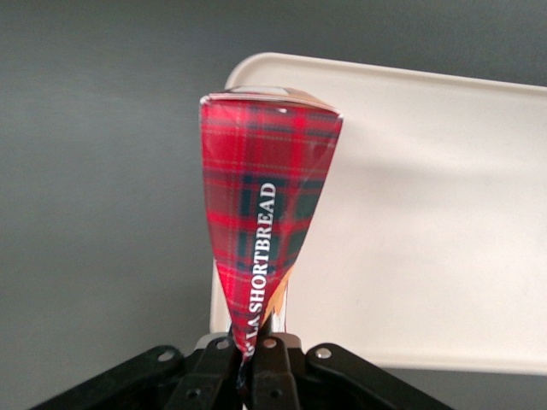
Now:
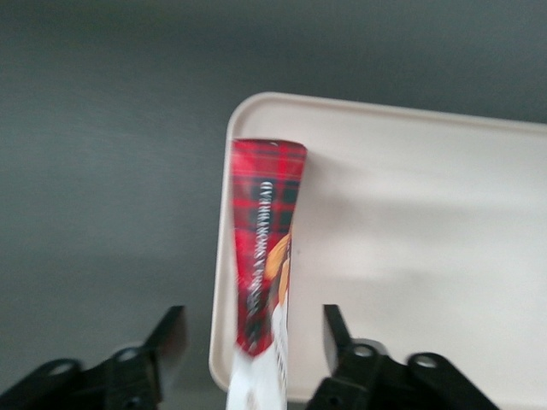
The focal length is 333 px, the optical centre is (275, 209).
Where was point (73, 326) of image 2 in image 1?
[74, 296]
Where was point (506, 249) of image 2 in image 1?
[503, 214]
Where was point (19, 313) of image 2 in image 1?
[18, 285]
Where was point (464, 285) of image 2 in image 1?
[461, 249]
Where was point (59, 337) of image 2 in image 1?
[60, 307]
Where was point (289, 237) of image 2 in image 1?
moved
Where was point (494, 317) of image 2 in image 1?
[488, 279]
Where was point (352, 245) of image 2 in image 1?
[353, 211]
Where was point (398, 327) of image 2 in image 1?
[396, 290]
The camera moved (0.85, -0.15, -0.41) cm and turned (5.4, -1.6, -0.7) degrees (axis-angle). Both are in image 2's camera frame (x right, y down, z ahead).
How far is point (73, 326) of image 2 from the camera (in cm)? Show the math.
Same point in image 1: (74, 296)
Lens distortion: small
With the camera's turn undone = (74, 296) rotated by (-5.4, 1.6, 0.7) degrees = (80, 326)
Shift in x = 80 - 73 = 7 px, too small to triangulate
Depth by eye ≈ 29.8 cm
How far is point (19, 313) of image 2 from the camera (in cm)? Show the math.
Same point in image 1: (18, 285)
Lens distortion: small
With the camera's turn undone = (18, 285) rotated by (-5.4, 1.6, 0.7) degrees = (25, 314)
Shift in x = 25 - 19 = 6 px, too small to triangulate
Depth by eye ≈ 29.5 cm
